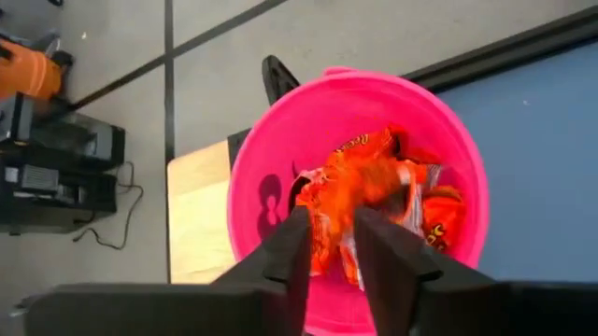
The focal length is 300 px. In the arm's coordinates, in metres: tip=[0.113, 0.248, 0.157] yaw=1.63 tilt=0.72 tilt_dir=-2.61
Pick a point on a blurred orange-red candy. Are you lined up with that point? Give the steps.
Blurred orange-red candy: at (369, 187)
Going straight down, the gripper lands at: (387, 242)
Gap right in the image ≈ 0.003 m
Gap up in the image ≈ 0.029 m
Image right, in the arm's axes = (cos(yaw), sin(yaw)) = (cos(1.63), sin(1.63)) = (-0.059, 0.998)
Image up, in the arm's axes = (-sin(yaw), cos(yaw)) = (-0.998, -0.059)
Move = gap right * image right + gap up * image up = 0.003 * (-0.059, 0.998) + 0.029 * (-0.998, -0.059) = (-0.029, 0.001) m
Target = tip + move = (0.113, 0.248) + (-0.029, 0.001) = (0.084, 0.249) m
Distance to move = sqrt((-0.029)^2 + 0.001^2) = 0.029 m
Lined up (within 0.02 m)? 0.029 >= 0.02, so no
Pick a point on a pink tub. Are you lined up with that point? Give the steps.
Pink tub: at (280, 177)
Going straight down, the gripper lands at: (387, 242)
Gap right in the image ≈ -0.066 m
Gap up in the image ≈ 0.046 m
Image right, in the arm's axes = (cos(yaw), sin(yaw)) = (cos(1.63), sin(1.63)) = (-0.059, 0.998)
Image up, in the arm's axes = (-sin(yaw), cos(yaw)) = (-0.998, -0.059)
Move = gap right * image right + gap up * image up = -0.066 * (-0.059, 0.998) + 0.046 * (-0.998, -0.059) = (-0.042, -0.069) m
Target = tip + move = (0.113, 0.248) + (-0.042, -0.069) = (0.071, 0.179) m
Distance to move = sqrt((-0.042)^2 + (-0.069)^2) = 0.081 m
Lined up (within 0.02 m)? 0.081 >= 0.02, so no
